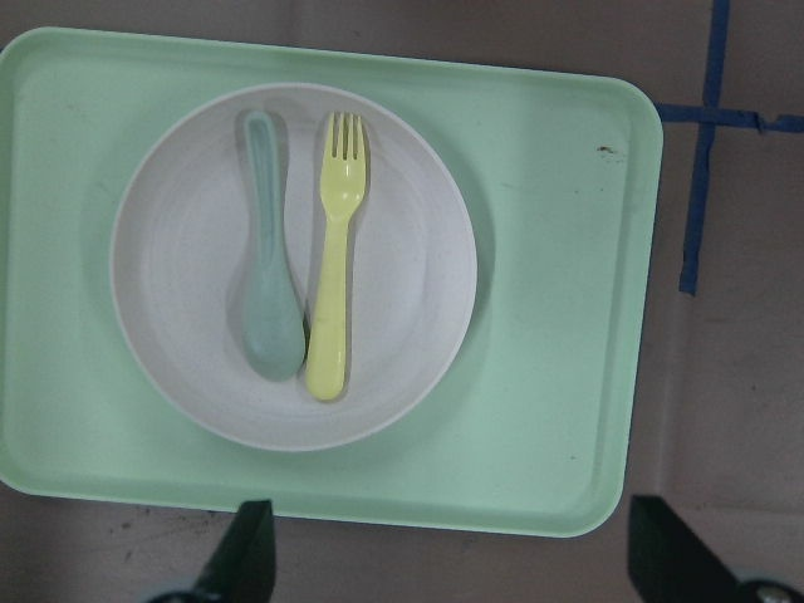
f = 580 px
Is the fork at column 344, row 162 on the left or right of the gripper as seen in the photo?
left
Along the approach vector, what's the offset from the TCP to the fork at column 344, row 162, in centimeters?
18 cm
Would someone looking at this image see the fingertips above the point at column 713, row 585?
yes
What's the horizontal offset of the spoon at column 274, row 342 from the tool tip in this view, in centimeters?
9 cm left
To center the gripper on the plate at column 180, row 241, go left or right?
left
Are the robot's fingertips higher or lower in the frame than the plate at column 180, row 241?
lower
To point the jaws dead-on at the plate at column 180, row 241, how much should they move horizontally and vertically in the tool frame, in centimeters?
14 cm left, 7 cm up
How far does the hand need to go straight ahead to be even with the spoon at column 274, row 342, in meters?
0.18 m
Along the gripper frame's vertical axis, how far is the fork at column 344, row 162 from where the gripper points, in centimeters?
12 cm up
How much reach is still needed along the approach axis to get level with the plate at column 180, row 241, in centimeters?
18 cm
